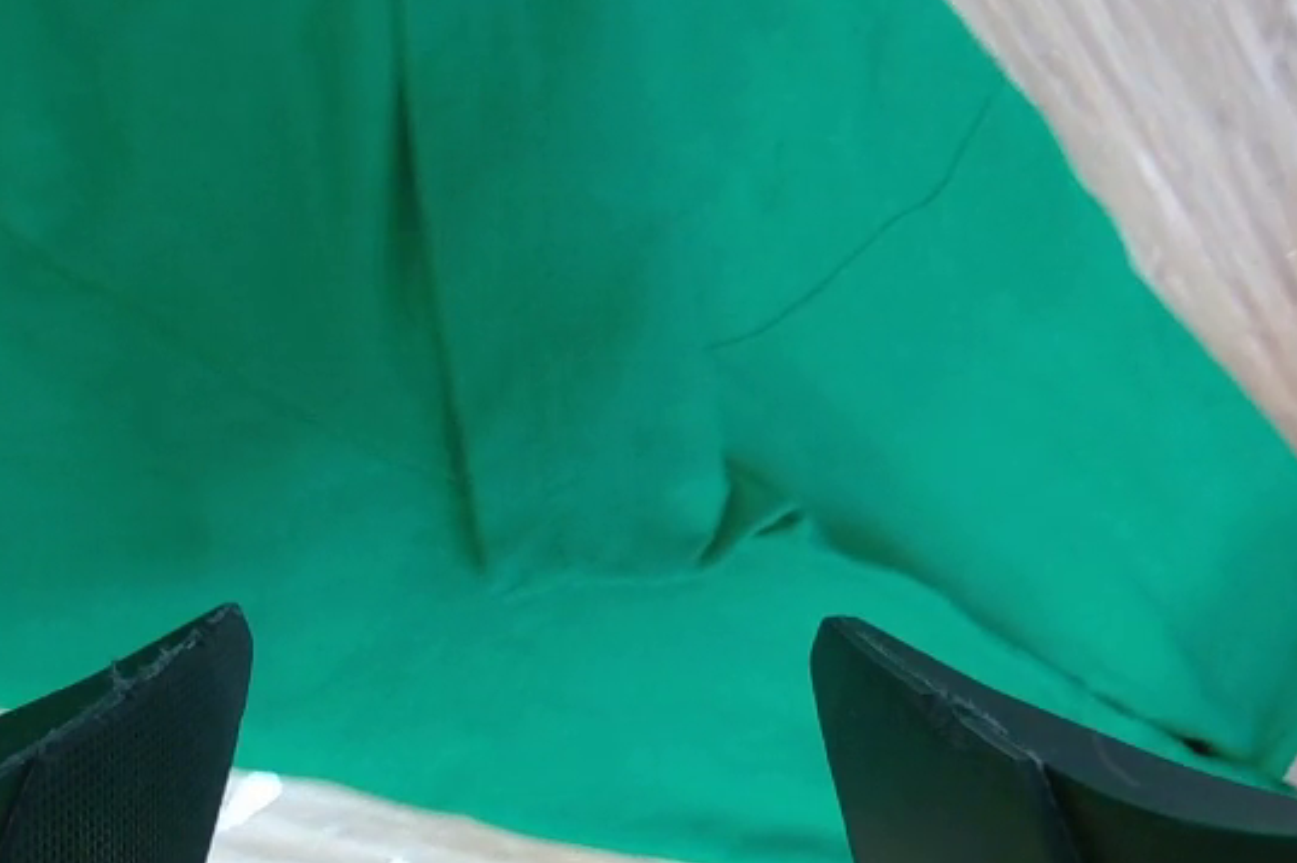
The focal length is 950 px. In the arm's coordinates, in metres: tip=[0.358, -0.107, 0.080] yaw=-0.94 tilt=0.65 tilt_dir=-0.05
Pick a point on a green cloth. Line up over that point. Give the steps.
Green cloth: at (553, 321)
Spot straight below the gripper: (421, 516)
Gap right in the image ≈ 0.030 m
Gap up in the image ≈ 0.038 m
Image right, in the arm's axes = (cos(yaw), sin(yaw)) = (cos(-0.94), sin(-0.94)) = (0.590, -0.808)
Image up, in the arm's axes = (-sin(yaw), cos(yaw)) = (0.808, 0.590)
Move = gap right × image right + gap up × image up = 0.030 × (0.590, -0.808) + 0.038 × (0.808, 0.590) = (0.048, -0.002) m
New position = tip + move = (0.358, -0.107) + (0.048, -0.002) = (0.406, -0.109) m
Length of the move = √(0.048² + (-0.002)²) = 0.048 m
Already lined up (within 0.02 m)? 0.048 ≥ 0.02, so no
